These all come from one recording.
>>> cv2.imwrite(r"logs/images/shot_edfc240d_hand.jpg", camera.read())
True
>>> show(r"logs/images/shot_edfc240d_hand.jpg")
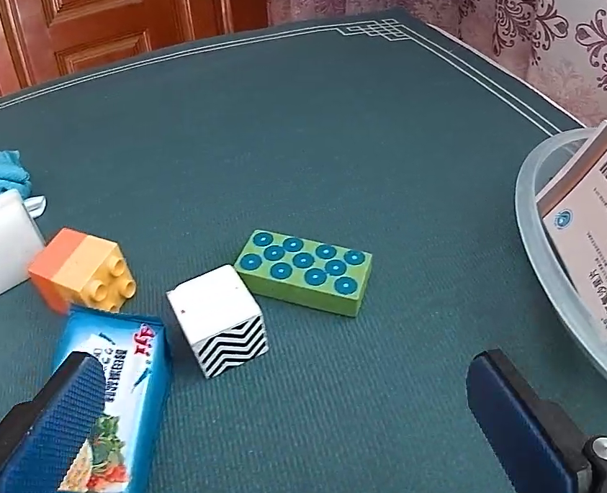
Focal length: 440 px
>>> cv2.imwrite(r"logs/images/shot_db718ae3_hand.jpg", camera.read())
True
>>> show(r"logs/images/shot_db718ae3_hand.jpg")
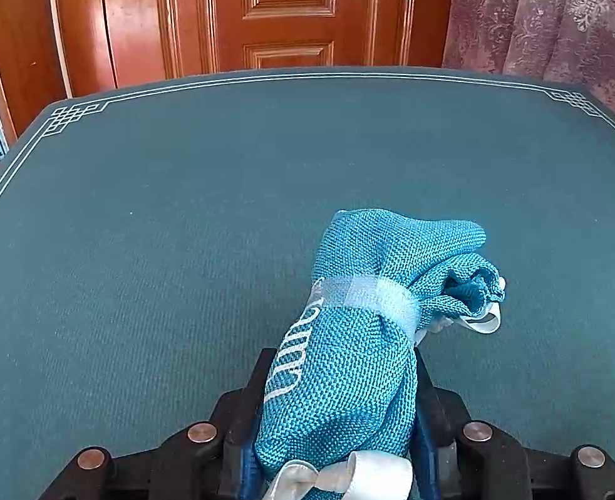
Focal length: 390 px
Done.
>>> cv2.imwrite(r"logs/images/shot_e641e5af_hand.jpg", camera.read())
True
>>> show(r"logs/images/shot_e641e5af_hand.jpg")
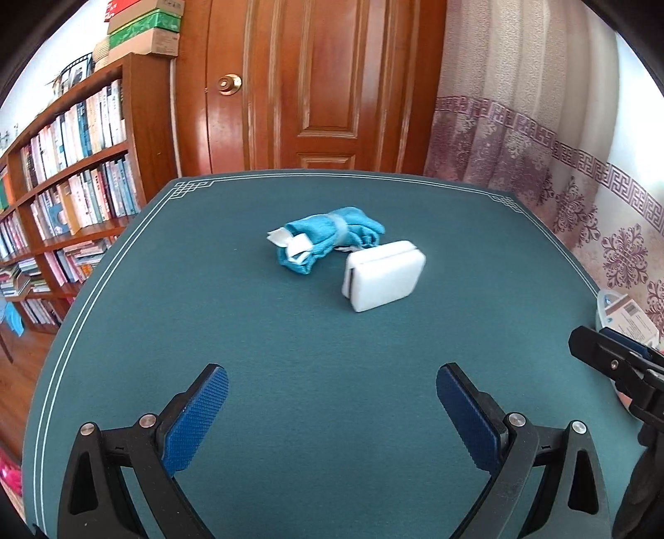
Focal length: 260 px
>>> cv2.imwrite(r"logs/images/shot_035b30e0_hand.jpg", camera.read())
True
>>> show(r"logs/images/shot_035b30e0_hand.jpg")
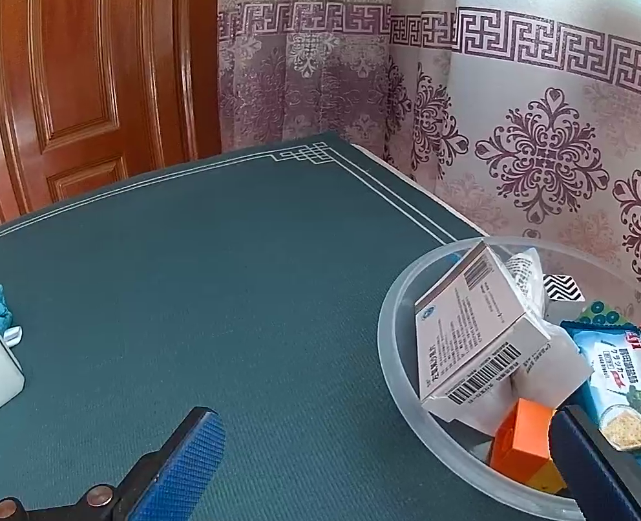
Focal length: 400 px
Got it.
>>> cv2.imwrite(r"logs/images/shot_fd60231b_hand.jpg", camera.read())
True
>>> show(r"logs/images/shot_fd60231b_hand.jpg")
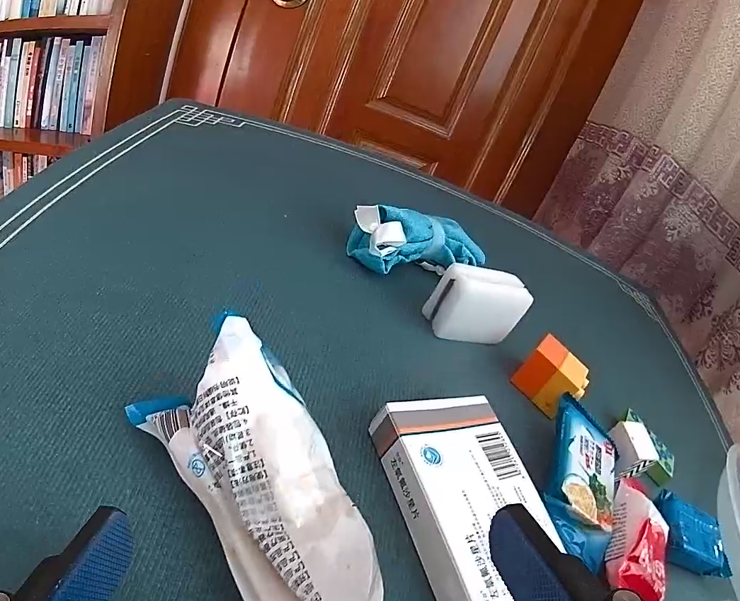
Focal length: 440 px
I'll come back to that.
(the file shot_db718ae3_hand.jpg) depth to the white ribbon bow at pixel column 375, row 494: 6.7 centimetres
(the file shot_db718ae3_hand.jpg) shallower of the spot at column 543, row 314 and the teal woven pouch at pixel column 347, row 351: the teal woven pouch at pixel column 347, row 351
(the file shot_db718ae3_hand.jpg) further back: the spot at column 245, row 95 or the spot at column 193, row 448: the spot at column 245, row 95
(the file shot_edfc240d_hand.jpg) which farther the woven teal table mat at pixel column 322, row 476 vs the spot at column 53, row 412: the woven teal table mat at pixel column 322, row 476
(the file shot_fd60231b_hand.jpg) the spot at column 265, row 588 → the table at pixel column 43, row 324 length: 16.2 centimetres
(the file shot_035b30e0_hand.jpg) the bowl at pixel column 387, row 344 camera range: 20.2 centimetres
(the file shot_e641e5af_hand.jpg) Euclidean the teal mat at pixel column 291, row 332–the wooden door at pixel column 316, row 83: 75.7 centimetres
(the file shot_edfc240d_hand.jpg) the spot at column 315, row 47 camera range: 43.4 centimetres
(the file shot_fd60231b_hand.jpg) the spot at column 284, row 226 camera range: 31.6 centimetres
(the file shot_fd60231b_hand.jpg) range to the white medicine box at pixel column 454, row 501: 15.9 centimetres
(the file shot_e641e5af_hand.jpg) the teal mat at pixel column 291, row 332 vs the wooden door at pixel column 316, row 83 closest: the teal mat
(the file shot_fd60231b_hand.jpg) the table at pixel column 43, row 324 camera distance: 16.8 centimetres
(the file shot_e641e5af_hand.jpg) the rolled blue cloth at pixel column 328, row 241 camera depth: 22.5 centimetres
